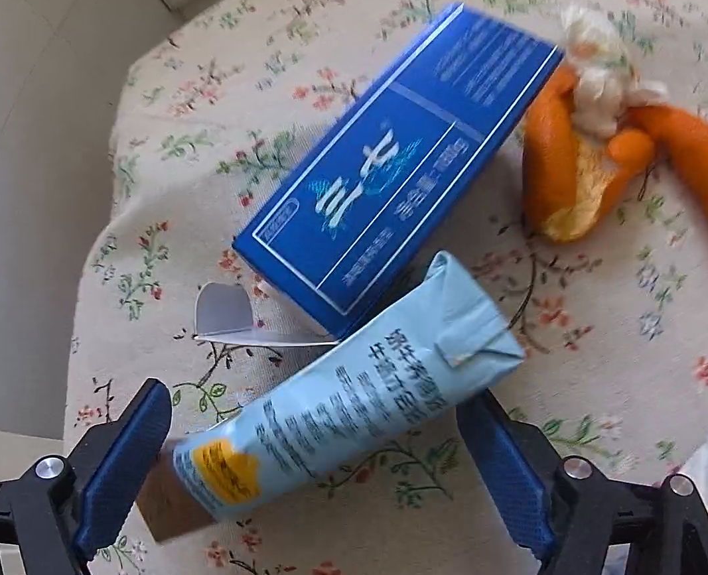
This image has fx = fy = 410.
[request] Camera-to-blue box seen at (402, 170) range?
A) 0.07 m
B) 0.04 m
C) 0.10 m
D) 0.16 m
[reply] C
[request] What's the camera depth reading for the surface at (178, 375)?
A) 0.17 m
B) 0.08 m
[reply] A
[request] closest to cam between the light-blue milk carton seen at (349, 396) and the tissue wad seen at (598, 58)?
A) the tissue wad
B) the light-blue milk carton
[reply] B
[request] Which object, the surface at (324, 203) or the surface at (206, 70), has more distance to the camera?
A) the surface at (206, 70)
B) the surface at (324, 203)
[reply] A
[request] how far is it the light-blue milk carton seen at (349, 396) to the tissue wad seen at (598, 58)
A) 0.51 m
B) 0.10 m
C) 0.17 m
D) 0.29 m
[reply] C
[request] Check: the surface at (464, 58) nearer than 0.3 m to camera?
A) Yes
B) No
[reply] A
